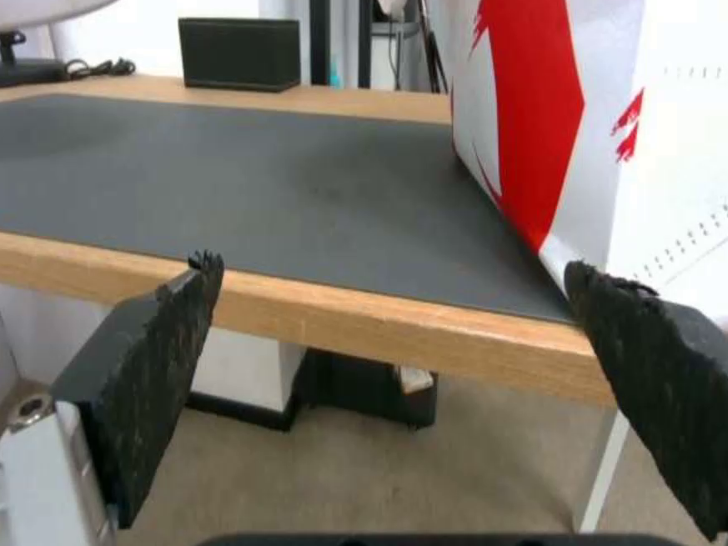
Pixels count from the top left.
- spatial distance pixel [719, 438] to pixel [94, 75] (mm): 1093
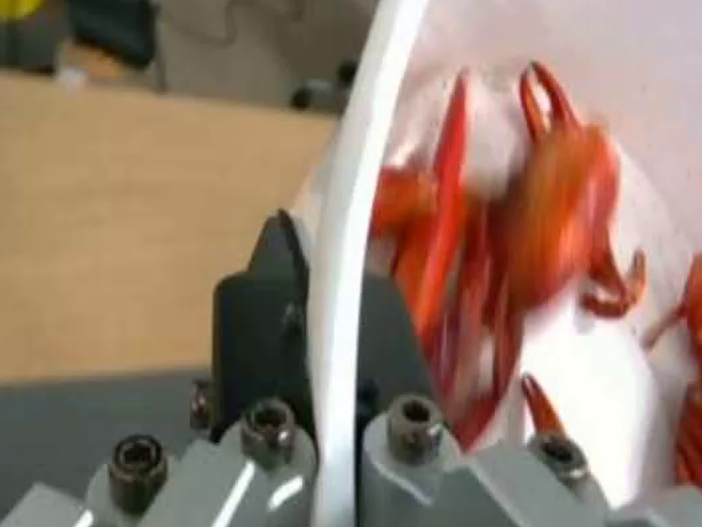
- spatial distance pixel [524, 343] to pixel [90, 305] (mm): 345
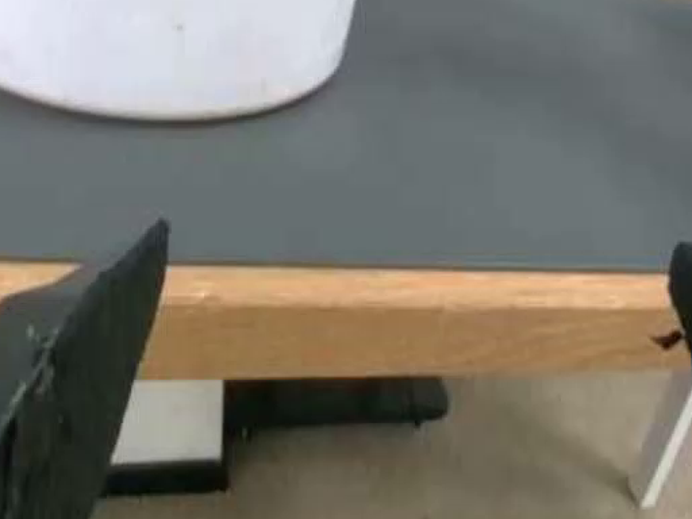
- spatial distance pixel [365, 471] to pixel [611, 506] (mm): 496
